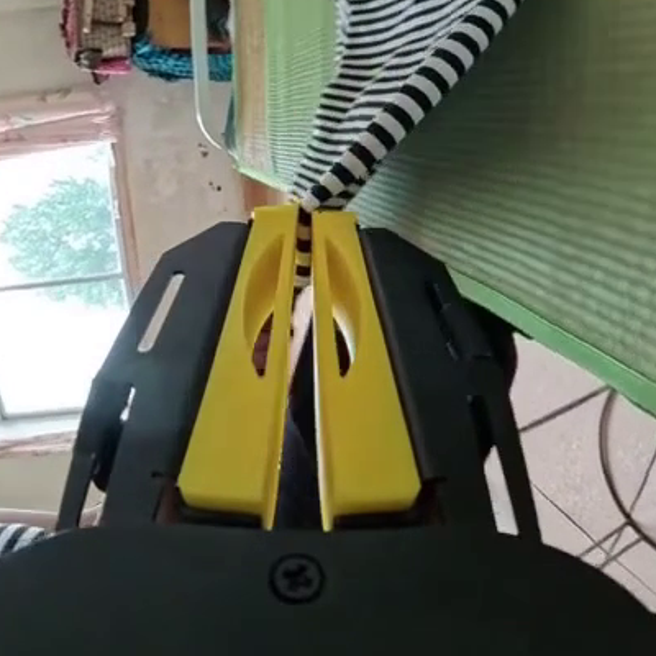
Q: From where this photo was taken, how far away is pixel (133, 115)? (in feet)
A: That's 9.5 ft.
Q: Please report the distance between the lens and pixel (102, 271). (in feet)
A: Around 11.6 ft.
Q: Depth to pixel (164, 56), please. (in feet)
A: Looks like 7.6 ft.
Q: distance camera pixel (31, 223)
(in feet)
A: Around 10.2 ft.
